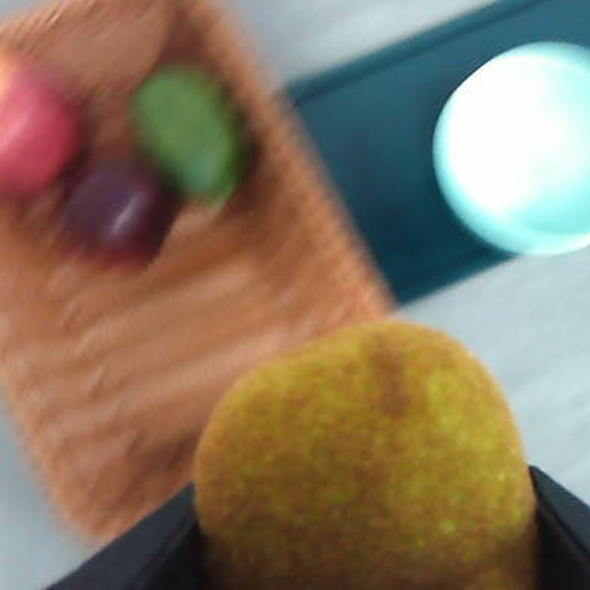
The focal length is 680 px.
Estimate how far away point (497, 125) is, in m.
0.44
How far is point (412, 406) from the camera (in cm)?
9.6
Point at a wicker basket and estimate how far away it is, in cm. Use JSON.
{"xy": [112, 362], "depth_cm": 40.8}
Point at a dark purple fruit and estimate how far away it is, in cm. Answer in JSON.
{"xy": [118, 207], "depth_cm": 36.2}
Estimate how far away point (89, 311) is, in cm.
41.1
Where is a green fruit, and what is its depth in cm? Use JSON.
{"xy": [183, 113], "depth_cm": 37.7}
